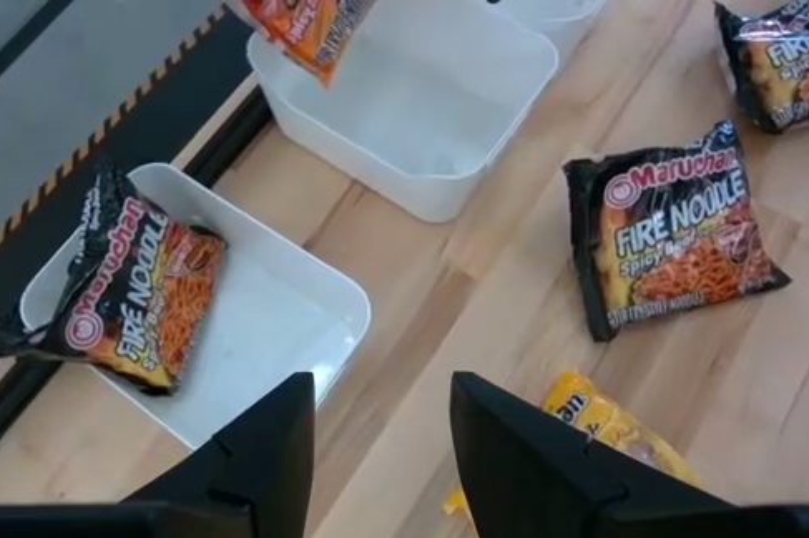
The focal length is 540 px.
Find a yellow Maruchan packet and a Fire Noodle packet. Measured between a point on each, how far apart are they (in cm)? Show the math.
Yellow Maruchan packet: at (577, 401), depth ≈ 35.0 cm
Fire Noodle packet: at (665, 229), depth ≈ 36.5 cm
Gap in the image plane ≈ 13.3 cm
Depth gap = 36.5 - 35.0 = 1.5 cm
Straight-line distance = sqrt(gap in the image plane^2 + depth gap^2) = sqrt(13.3^2 + 1.5^2) = 13.4 cm
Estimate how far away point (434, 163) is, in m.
0.447
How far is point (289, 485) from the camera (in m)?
0.078
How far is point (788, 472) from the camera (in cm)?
35.3
